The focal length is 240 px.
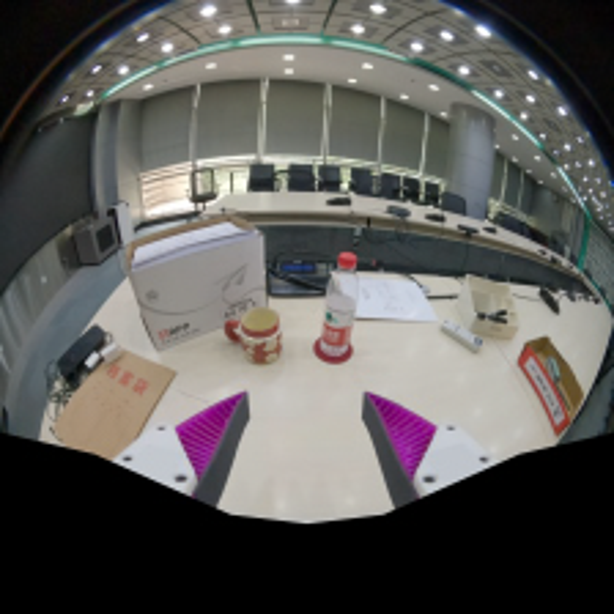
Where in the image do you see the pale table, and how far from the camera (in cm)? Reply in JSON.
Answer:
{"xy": [302, 439], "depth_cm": 35.9}

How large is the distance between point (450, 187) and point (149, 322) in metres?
4.881

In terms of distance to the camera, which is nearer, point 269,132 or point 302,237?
point 302,237

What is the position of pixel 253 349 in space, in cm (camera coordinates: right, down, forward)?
(-10.9, 8.7, 46.1)

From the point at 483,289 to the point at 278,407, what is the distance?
74.5 cm

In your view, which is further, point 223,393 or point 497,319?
point 497,319

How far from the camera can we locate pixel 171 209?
4181mm

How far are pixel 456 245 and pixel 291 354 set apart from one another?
2370 mm

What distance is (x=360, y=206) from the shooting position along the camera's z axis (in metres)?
1.874

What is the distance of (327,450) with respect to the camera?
34.3cm

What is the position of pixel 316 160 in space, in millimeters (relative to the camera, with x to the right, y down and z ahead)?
(171, -3080, 4410)

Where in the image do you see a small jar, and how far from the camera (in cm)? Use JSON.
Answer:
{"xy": [259, 333], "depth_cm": 44.4}

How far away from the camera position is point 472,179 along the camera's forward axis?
3.042 metres

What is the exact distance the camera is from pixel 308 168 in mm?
4254

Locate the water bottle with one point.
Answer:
(338,308)

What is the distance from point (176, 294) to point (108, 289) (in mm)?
2989

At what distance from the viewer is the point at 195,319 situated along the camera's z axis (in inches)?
20.26

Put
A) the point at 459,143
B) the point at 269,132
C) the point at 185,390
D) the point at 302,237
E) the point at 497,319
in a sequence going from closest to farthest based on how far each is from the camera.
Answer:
the point at 185,390 → the point at 497,319 → the point at 302,237 → the point at 459,143 → the point at 269,132

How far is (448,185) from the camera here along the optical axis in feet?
11.793

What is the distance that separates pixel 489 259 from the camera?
2.354 m
